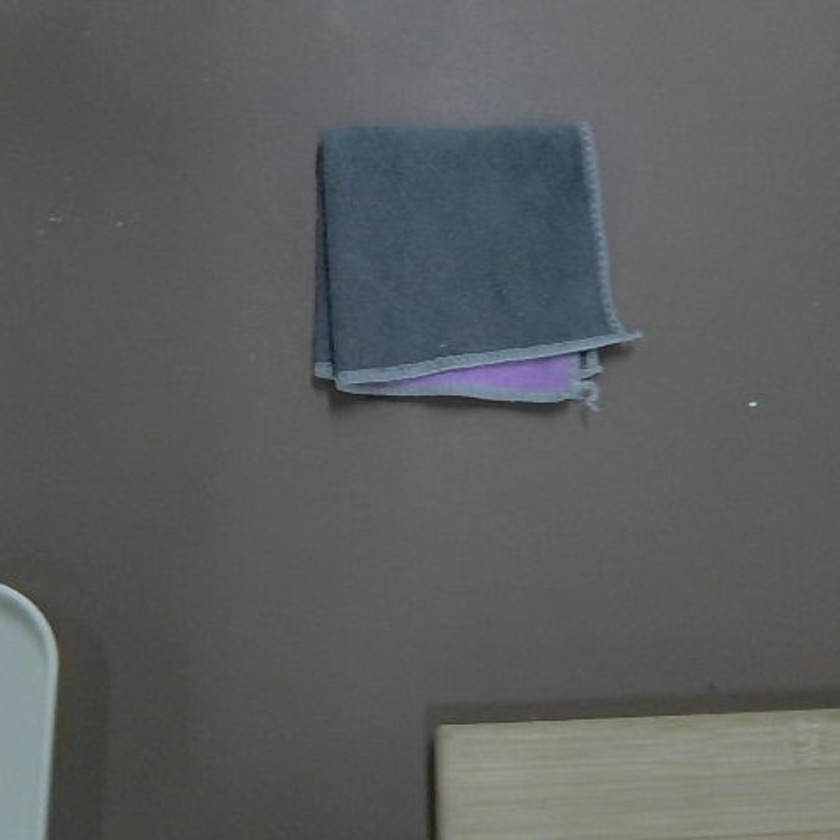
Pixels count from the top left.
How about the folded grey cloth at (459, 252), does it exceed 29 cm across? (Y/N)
N
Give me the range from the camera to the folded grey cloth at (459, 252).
35.3 cm
